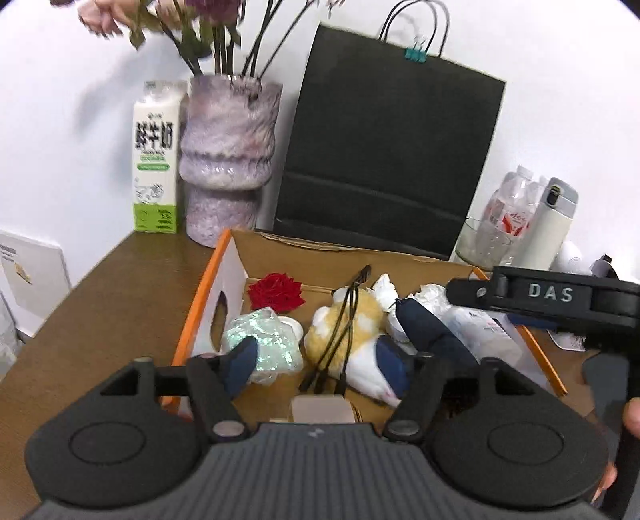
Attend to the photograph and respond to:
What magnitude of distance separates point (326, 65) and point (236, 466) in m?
0.372

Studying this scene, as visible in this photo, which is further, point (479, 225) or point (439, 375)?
point (479, 225)

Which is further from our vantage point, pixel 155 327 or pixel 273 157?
pixel 273 157

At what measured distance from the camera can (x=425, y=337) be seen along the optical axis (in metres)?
0.239

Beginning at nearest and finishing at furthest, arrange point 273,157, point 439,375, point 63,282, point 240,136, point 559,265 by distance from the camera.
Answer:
point 439,375
point 240,136
point 273,157
point 559,265
point 63,282

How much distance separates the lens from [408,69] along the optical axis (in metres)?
0.294

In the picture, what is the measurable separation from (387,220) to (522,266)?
23.6cm

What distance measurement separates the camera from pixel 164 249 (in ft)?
1.266

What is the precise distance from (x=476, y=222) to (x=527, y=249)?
12.8cm

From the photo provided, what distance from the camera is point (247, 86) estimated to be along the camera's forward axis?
29.2 cm

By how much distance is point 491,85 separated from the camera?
0.277 meters

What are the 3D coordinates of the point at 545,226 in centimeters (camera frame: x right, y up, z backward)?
(33.8, 6.2, -34.7)

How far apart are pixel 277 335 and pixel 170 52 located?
47.7cm

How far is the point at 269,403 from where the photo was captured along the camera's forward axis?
0.225 m

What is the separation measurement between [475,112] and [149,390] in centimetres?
40.8

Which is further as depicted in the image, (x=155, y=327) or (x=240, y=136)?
(x=240, y=136)

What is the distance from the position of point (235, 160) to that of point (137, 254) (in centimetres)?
18.9

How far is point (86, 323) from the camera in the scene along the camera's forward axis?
0.798 feet

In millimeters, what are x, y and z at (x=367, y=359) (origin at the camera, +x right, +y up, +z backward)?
(40, -74, -232)

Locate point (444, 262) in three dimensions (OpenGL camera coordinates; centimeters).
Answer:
(16.2, 0.7, -36.1)

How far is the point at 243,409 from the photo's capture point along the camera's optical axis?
218 mm

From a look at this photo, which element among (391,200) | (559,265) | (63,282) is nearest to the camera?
(391,200)

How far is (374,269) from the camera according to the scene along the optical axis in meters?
0.358
